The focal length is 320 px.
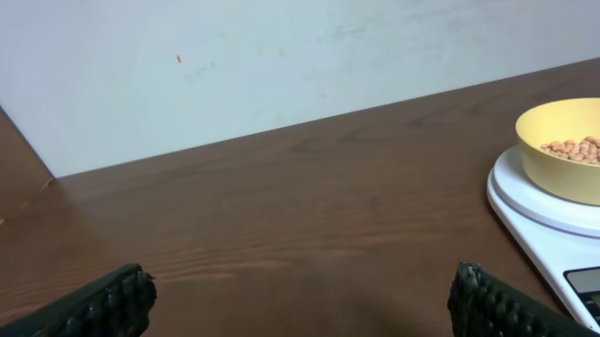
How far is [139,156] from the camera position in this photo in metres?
0.648

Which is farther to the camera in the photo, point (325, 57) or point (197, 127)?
point (197, 127)

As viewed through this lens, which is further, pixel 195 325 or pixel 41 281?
pixel 41 281

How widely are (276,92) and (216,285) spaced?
37.5cm

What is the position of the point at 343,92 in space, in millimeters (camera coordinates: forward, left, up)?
(595, -80, 142)

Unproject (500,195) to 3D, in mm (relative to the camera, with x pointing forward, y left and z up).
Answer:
(299, -190, -26)

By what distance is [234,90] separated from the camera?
586 millimetres

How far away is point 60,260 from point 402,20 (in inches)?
24.56

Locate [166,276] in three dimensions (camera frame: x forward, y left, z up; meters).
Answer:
(0.350, 0.147, -0.118)

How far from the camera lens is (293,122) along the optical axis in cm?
62.1

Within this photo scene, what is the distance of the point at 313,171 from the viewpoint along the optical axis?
46.3cm

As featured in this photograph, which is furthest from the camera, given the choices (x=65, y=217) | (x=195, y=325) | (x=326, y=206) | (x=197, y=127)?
(x=197, y=127)

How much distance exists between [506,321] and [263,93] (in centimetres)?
55.8

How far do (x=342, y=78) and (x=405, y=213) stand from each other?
31.9 centimetres

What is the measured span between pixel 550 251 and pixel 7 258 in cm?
64.8

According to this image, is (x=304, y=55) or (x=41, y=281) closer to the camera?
(x=41, y=281)

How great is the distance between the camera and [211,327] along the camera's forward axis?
281 millimetres

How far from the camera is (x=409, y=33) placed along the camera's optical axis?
1.795 ft

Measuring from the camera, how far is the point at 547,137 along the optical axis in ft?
1.009

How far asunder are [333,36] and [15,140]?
0.615m

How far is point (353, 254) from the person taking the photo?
0.314 metres

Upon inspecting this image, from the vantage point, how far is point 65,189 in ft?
2.022

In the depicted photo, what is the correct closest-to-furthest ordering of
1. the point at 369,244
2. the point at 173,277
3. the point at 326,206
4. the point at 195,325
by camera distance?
the point at 195,325 → the point at 369,244 → the point at 173,277 → the point at 326,206
